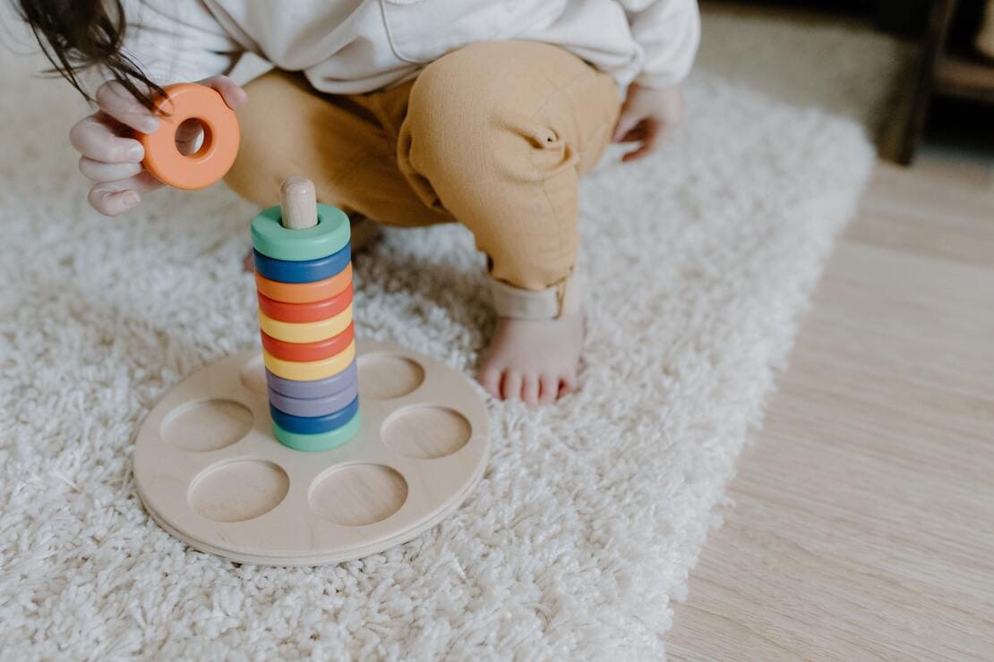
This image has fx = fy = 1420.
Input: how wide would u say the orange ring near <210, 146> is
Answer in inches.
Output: Close to 2.2 in.
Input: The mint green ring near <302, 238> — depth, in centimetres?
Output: The camera is 77.3 cm from the mint green ring near <302, 238>.
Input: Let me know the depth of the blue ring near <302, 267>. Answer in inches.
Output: Somewhere near 30.6 in.
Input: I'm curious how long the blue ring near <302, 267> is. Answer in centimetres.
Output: Approximately 5.3 cm.
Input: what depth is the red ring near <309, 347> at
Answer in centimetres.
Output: I'd estimate 80.6 cm.
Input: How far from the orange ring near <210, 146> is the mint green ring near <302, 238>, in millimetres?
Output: Close to 81 mm.
